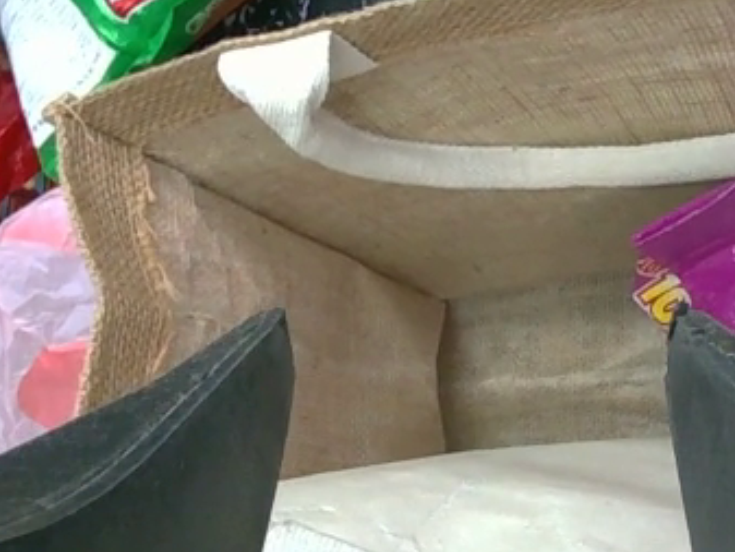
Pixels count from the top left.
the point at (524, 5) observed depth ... 10 in
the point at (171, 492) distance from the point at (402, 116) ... 9 in
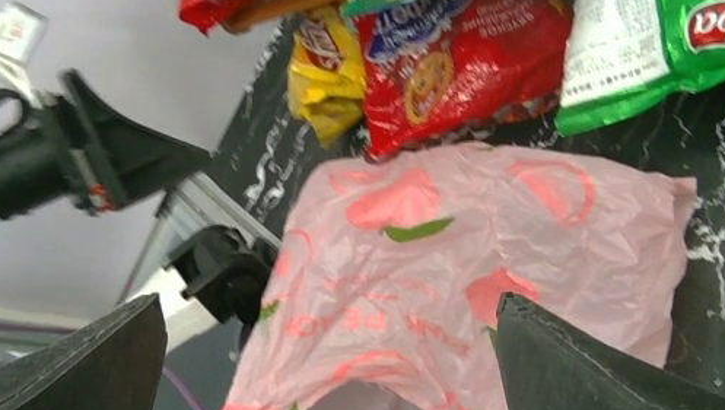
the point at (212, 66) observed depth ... 34 in
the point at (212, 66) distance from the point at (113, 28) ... 6 in
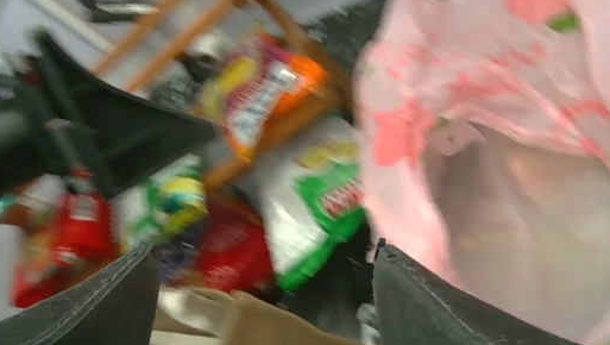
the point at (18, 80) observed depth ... 11 in
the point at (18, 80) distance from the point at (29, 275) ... 17 in
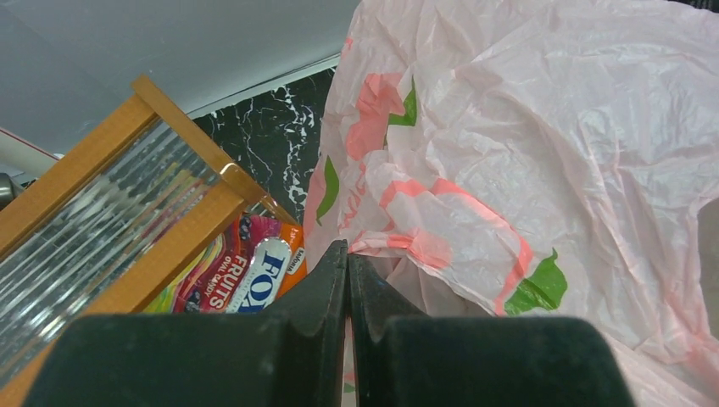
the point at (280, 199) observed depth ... 20 in
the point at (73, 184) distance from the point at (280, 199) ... 12 in
